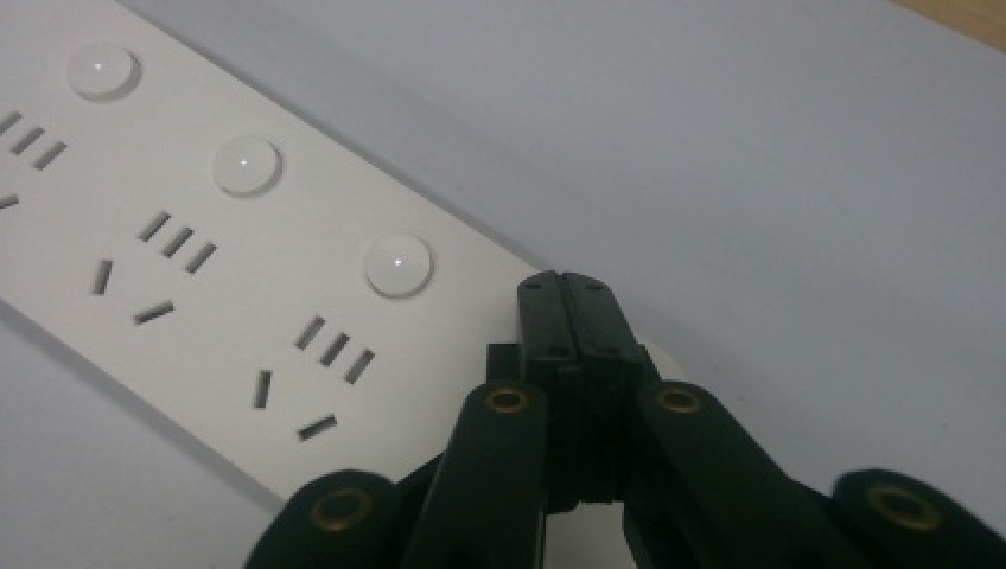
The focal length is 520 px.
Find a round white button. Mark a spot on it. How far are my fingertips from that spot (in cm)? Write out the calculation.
Where the fingertips would meet: pixel (543, 314), depth ≈ 11.2 cm
Round white button: pixel (399, 259), depth ≈ 10.9 cm
Ahead = object depth − fingertip depth = 10.9 − 11.2 = -0.3 cm
Right of the fingertips ≈ -3.0 cm
Down from the fingertips ≈ -1.2 cm
Straight-line distance = √(ahead² + right² + down²) = √((-0.3)² + (-3.0)² + (-1.2)²) = 3.2 cm
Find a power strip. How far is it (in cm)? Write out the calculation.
Location: (257, 278)
Opposite edges: (125, 383), (295, 117)
Size in pixels = √((295 − 125)² + (383 − 117)²) = 316 px
Actual size ≈ 6.6 cm
Distance from the camera = focal length × actual size ÷ size in pixels = 520 × 6.6 ÷ 316 = 10.9 cm
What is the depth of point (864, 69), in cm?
17.6
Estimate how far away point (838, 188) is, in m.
0.162
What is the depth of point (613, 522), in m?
0.083
